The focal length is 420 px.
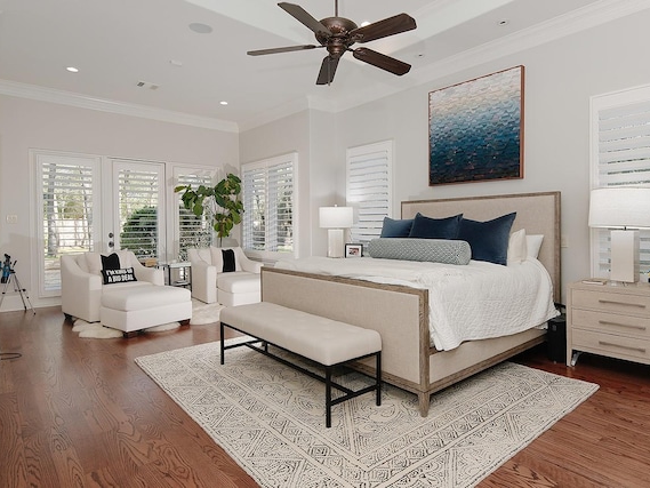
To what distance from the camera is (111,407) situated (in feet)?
8.58

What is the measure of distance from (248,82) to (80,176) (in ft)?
9.45

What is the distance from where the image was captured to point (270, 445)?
2.14 metres

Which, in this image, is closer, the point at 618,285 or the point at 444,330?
the point at 444,330

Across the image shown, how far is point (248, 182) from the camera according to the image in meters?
7.39

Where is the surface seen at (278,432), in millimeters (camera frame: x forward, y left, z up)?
(2265, 255, -1026)

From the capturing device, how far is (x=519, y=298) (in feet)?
10.4

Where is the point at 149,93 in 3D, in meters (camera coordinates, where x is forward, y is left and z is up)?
(5.81, 2.45, 2.10)

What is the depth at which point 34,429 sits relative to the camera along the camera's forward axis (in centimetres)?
234

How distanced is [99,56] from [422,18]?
345cm

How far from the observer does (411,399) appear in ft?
8.72

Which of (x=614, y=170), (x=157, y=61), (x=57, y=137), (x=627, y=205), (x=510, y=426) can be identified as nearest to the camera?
(x=510, y=426)

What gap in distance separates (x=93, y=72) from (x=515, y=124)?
486cm

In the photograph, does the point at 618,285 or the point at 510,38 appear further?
the point at 510,38

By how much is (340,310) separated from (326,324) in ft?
0.75

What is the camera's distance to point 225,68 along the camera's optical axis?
489 cm

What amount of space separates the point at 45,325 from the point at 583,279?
558 cm

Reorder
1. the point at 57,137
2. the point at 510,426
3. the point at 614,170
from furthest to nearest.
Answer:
the point at 57,137
the point at 614,170
the point at 510,426

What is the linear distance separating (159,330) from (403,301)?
308 centimetres

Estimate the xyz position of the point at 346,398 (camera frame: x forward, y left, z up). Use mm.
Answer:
(2366, -124, -877)

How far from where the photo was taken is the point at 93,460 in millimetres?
2033

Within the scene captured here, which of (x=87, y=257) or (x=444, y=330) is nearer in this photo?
(x=444, y=330)

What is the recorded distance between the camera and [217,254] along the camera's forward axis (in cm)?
636
